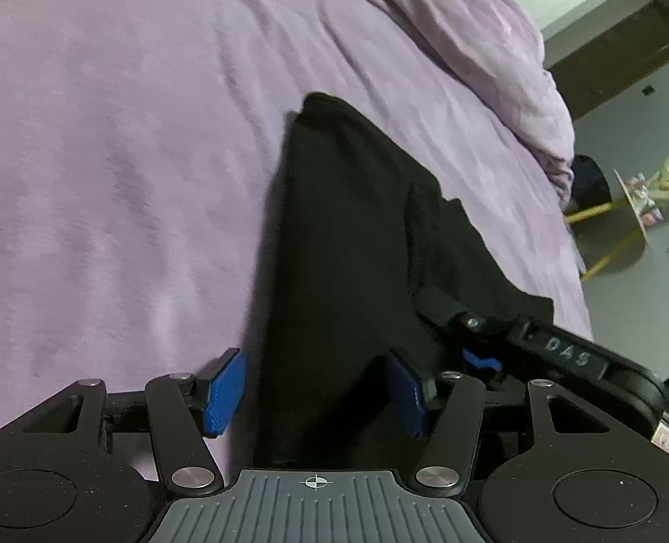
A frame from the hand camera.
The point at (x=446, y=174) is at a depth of 16.4 in.
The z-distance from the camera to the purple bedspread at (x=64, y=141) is 5.8 in.
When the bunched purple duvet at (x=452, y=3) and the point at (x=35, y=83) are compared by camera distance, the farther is the bunched purple duvet at (x=452, y=3).
